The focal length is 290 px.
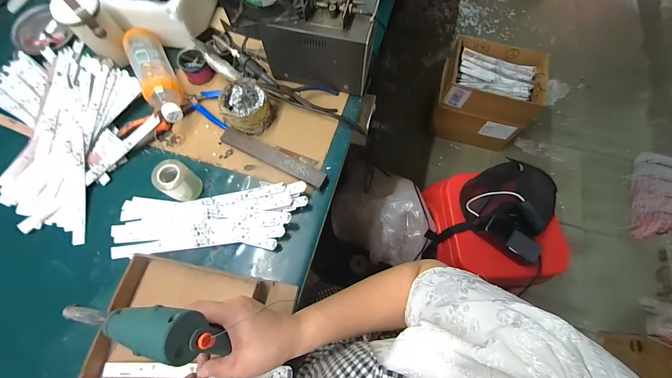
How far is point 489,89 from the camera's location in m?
1.131

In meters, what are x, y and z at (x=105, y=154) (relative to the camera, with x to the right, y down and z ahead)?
(-0.424, -0.064, 0.535)

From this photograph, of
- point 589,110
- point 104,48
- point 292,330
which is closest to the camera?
point 292,330

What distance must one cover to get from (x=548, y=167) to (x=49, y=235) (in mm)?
1666

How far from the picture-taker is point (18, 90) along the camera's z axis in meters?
0.562

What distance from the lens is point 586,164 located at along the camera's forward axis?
1.279 metres

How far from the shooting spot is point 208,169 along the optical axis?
53.0cm

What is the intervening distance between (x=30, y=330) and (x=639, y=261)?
1682 mm

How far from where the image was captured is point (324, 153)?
534 millimetres

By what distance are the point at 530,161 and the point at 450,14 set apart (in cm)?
100.2

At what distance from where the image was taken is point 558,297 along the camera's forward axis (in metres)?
1.042

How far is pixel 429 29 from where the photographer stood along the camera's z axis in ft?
5.027

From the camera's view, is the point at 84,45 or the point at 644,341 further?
the point at 644,341

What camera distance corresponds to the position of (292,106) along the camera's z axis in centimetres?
57.2

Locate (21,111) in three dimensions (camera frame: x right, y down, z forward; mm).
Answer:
(-607, -150, 561)

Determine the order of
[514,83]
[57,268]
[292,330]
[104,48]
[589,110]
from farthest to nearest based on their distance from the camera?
[589,110]
[514,83]
[104,48]
[57,268]
[292,330]

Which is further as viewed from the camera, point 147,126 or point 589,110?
point 589,110

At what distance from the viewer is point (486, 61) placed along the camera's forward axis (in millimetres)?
1173

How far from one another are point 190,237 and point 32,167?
0.319 m

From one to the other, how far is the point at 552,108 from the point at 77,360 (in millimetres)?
1879

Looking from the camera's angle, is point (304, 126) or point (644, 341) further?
point (644, 341)

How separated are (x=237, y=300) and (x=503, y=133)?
1190 mm

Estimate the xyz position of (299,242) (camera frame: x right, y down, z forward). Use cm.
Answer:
(-6.1, 8.8, 48.0)
